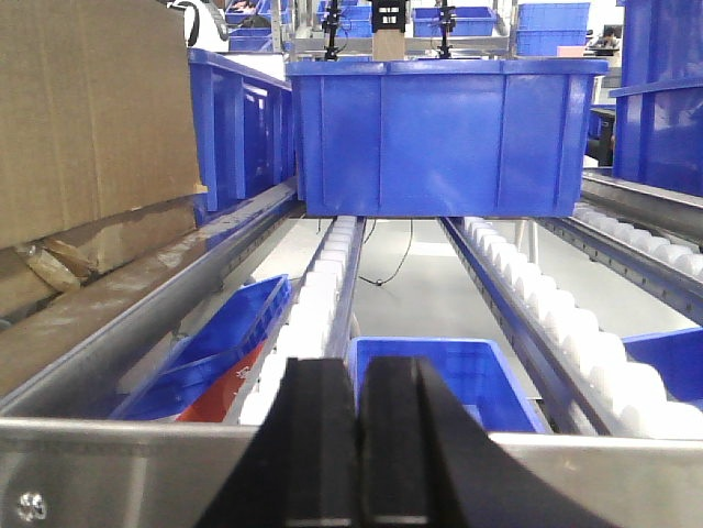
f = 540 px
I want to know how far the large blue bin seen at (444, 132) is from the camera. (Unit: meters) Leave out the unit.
0.619
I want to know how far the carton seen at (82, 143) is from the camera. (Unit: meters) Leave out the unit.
0.344
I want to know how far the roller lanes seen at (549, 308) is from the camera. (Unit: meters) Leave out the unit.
0.350
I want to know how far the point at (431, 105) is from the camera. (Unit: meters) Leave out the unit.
0.614
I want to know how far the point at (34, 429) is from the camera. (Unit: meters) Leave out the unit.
0.186
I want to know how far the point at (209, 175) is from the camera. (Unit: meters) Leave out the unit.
0.627
